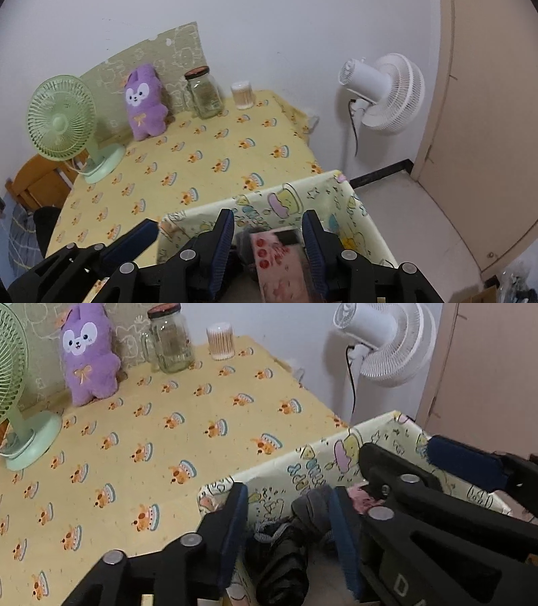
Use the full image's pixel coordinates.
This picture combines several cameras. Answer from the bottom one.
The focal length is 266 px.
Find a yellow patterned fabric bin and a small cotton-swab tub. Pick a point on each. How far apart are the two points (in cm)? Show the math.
Yellow patterned fabric bin: at (318, 461), depth ≈ 21.6 cm
Small cotton-swab tub: at (221, 341), depth ≈ 54.0 cm
Gap in the image plane ≈ 26.3 cm
Depth gap = 54.0 - 21.6 = 32.4 cm
Straight-line distance = √(gap in the image plane² + depth gap²) = √(26.3² + 32.4²) = 41.7 cm
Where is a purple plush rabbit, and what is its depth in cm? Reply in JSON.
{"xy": [87, 349], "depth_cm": 41.1}
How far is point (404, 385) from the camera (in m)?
1.192
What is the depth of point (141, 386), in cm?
49.5
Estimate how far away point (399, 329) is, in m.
0.634
